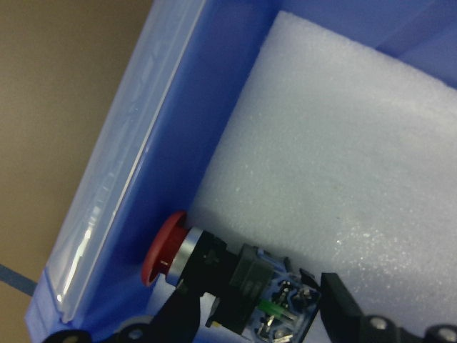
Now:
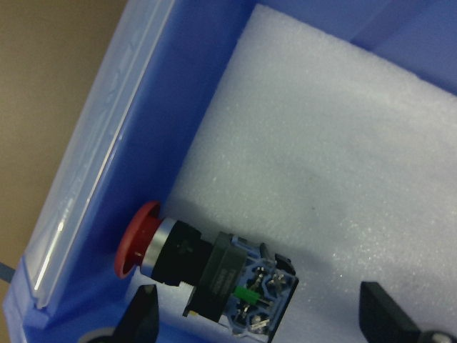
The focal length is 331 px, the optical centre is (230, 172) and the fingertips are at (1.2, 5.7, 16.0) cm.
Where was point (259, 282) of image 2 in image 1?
[284, 296]
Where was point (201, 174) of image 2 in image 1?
[224, 183]
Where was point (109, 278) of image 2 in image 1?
[134, 287]
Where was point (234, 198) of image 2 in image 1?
[257, 208]
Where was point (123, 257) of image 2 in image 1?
[151, 265]
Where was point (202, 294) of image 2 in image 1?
[226, 305]
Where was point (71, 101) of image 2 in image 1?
[82, 107]
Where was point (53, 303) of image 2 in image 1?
[79, 315]
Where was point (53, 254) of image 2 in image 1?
[80, 262]
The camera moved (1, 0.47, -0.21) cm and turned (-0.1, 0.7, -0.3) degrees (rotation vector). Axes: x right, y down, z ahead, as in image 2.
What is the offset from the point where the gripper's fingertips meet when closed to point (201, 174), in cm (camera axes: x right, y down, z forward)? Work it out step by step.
Match in image 1: (224, 183)
Lens distortion: small
Without the rotation = (224, 183) rotated by (0.1, -0.7, 0.3) degrees = (220, 182)
Disparity in x = 220 - 201 = 19 px
Pixels from centre = 220 - 230 = -10 px
Depth = (focal length · move right - pixels from centre · move ahead) / disparity = (331 · 1 - (-10) · (-0.21)) / 19 = (331 - 2.1) / 19 = 328.9 / 19 = 17.3 cm
Right of the camera = (x - centre x) · depth / focal length = (201 - 230) · 17.3 / 331 = -1.5 cm
Down from the camera = (y - centre y) · depth / focal length = (174 - 172) · 17.3 / 331 = 0.1 cm
From the fingertips = (right, down, depth) - fingertips = (-1.5, 0.1, 17.3) - (1.2, 5.7, 16.0) = (-2.7, -5.6, 1.3) cm
Between the fingers? no
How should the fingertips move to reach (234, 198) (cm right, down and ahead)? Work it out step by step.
Match in image 1: (257, 208)
Lens distortion: small
Without the rotation = (257, 208) rotated by (0.1, -0.7, 0.3) degrees = (253, 208)
Disparity in x = 253 - 234 = 19 px
Pixels from centre = 253 - 230 = 23 px
Depth = (focal length · move right - pixels from centre · move ahead) / disparity = (331 · 1 - 23 · (-0.21)) / 19 = (331 - (-4.83)) / 19 = 335.83 / 19 = 17.7 cm
Right of the camera = (x - centre x) · depth / focal length = (234 - 230) · 17.7 / 331 = 0.2 cm
Down from the camera = (y - centre y) · depth / focal length = (198 - 172) · 17.7 / 331 = 1.4 cm
From the fingertips = (right, down, depth) - fingertips = (0.2, 1.4, 17.7) - (1.2, 5.7, 16.0) = (-1.0, -4.3, 1.7) cm
Between the fingers? no
